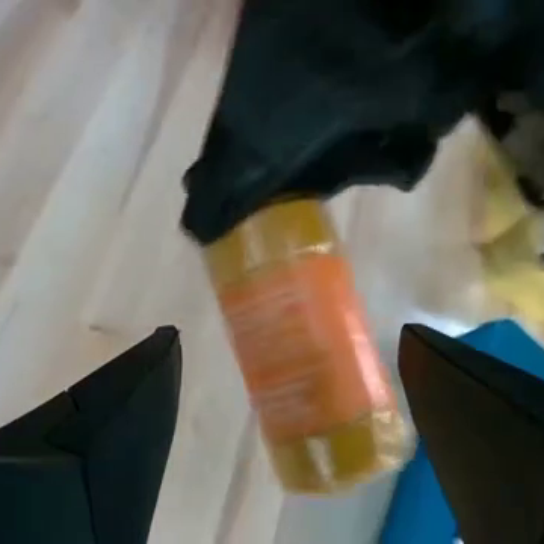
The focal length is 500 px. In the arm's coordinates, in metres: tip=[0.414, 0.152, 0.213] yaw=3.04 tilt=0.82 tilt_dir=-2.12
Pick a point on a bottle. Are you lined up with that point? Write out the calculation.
Bottle: at (337, 432)
Going straight down, the gripper lands at: (119, 416)
Gap right in the image ≈ 0.033 m
Gap up in the image ≈ -0.015 m
Image right, in the arm's axes = (cos(yaw), sin(yaw)) = (cos(3.04), sin(3.04)) = (-0.995, 0.101)
Image up, in the arm's axes = (-sin(yaw), cos(yaw)) = (-0.101, -0.995)
Move = gap right × image right + gap up × image up = 0.033 × (-0.995, 0.101) + (-0.015) × (-0.101, -0.995) = (-0.031, 0.018) m
Target = tip + move = (0.414, 0.152) + (-0.031, 0.018) = (0.383, 0.170) m
Length of the move = √((-0.031)² + 0.018²) = 0.036 m
Lined up (within 0.02 m)? 0.036 ≥ 0.02, so no
